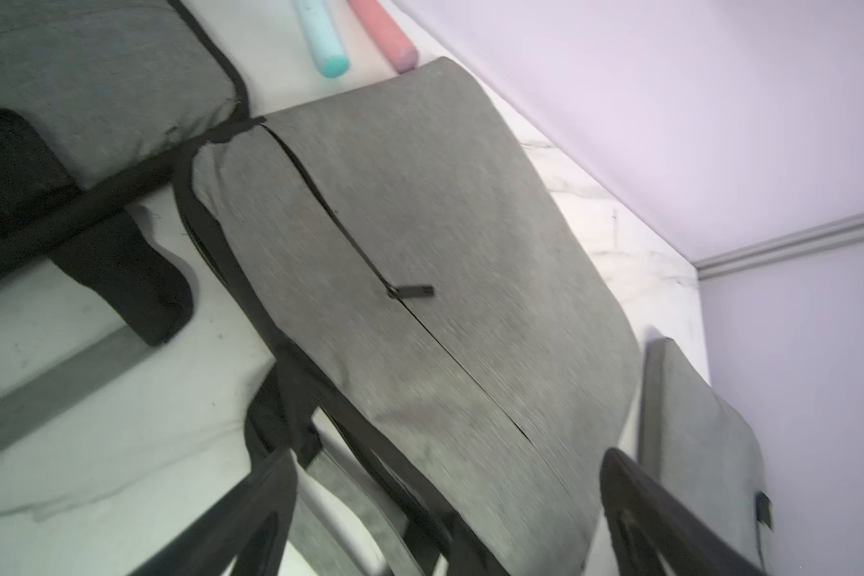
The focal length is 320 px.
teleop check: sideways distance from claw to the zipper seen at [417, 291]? Estimate: 2.6 centimeters to the left.
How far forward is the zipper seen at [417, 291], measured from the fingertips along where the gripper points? I'd say 13.5 centimeters.
